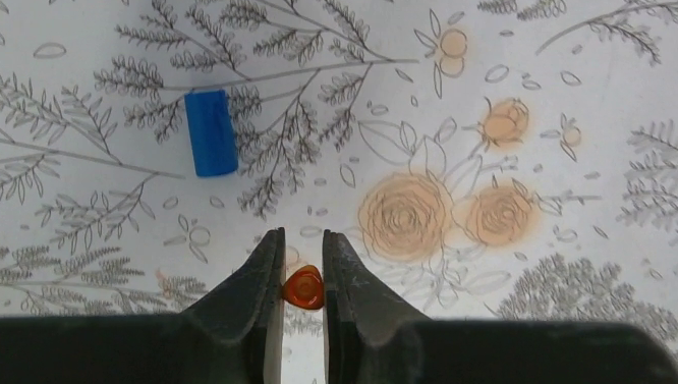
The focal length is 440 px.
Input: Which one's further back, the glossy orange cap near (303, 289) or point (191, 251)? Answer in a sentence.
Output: Of the glossy orange cap near (303, 289) and point (191, 251), the one with the larger depth is point (191, 251).
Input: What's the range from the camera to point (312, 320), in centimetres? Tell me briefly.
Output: Point (312, 320) sits 19.2 centimetres from the camera.
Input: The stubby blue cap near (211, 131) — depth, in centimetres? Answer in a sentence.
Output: The depth of the stubby blue cap near (211, 131) is 15.4 centimetres.
